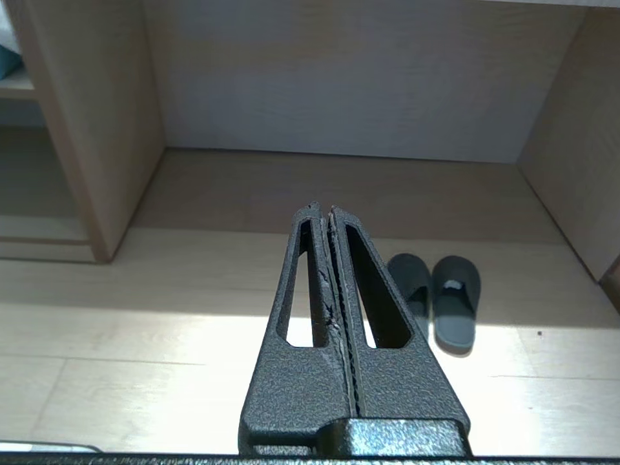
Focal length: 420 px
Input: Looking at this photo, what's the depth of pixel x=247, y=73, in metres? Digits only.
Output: 1.200
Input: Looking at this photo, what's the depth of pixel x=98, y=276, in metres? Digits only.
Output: 0.946
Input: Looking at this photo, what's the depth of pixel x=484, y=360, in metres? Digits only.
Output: 0.859
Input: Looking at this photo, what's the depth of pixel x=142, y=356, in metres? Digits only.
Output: 0.808
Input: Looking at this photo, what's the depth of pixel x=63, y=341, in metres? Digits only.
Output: 0.816
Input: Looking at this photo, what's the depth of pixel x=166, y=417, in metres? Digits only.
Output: 0.725
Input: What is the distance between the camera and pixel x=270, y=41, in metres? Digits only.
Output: 1.142
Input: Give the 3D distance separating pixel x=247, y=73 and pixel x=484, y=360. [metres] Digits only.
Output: 0.958
